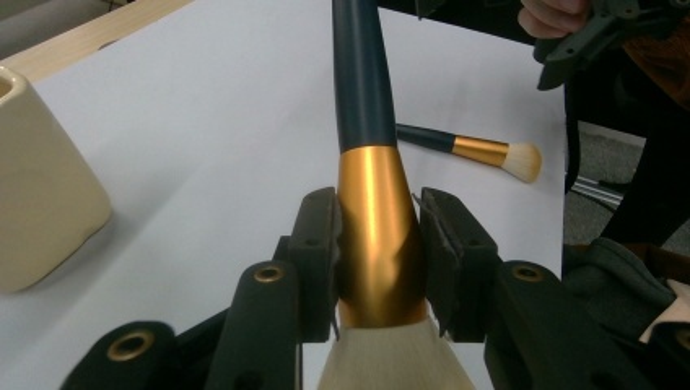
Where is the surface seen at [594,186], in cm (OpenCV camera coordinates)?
(90.4, -3.2, 127.1)

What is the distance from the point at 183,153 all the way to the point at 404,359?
0.281 meters

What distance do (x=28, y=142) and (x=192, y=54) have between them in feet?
0.840

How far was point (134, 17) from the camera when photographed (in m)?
0.475

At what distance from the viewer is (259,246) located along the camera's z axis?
0.816ft

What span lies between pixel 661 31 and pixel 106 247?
357mm

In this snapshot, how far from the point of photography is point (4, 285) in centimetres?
19.9

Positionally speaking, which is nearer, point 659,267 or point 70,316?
point 70,316

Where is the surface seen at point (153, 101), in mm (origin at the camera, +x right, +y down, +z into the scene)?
(-185, -90, 339)

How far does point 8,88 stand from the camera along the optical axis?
17.6 centimetres

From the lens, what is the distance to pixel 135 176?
0.279 metres

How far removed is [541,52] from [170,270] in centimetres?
30.8

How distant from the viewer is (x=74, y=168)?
206 millimetres

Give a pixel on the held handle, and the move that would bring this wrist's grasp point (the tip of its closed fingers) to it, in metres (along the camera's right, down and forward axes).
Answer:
(365,86), offset (-0.004, -0.036, -0.022)

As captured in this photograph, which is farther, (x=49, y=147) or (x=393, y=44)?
(x=393, y=44)

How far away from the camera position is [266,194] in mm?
279

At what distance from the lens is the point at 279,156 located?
0.306 m

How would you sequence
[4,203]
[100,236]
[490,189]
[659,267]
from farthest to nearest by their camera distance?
1. [659,267]
2. [490,189]
3. [100,236]
4. [4,203]
